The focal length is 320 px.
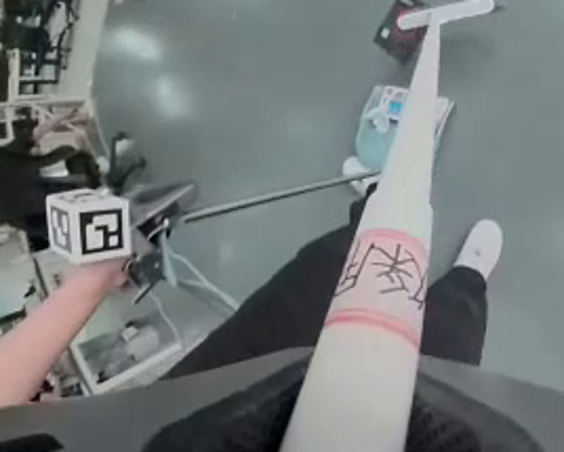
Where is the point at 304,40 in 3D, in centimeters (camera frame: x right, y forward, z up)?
(6.2, 105.0, 67.7)

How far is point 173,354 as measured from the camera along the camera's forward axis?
2.514 meters

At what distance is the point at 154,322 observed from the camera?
110.78 inches

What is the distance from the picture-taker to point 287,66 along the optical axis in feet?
3.717

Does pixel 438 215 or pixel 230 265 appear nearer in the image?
pixel 438 215

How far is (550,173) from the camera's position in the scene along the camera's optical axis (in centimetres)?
63.0

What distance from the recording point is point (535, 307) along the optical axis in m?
0.738

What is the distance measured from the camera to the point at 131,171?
2.154 m

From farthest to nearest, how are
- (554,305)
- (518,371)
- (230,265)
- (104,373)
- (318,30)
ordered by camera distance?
(104,373)
(230,265)
(318,30)
(518,371)
(554,305)

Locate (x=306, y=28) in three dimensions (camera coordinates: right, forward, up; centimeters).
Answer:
(6.7, 103.0, 72.1)

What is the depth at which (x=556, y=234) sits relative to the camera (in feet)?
2.147

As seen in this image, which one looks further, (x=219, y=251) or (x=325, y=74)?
(x=219, y=251)

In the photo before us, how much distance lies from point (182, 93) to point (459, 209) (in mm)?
1535

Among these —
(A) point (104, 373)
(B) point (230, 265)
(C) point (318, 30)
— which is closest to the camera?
(C) point (318, 30)

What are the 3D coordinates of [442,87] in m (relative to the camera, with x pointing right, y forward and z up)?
(0.448, 0.766, 0.392)

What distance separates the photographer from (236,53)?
1.306 metres

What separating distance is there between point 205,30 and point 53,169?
1261 millimetres

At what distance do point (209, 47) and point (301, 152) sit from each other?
0.780 metres

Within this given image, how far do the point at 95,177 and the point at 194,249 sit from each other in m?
0.825

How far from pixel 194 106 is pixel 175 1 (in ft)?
2.191

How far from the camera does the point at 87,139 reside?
9.885ft

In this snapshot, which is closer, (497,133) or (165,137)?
(497,133)

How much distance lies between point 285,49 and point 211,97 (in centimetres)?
52.0
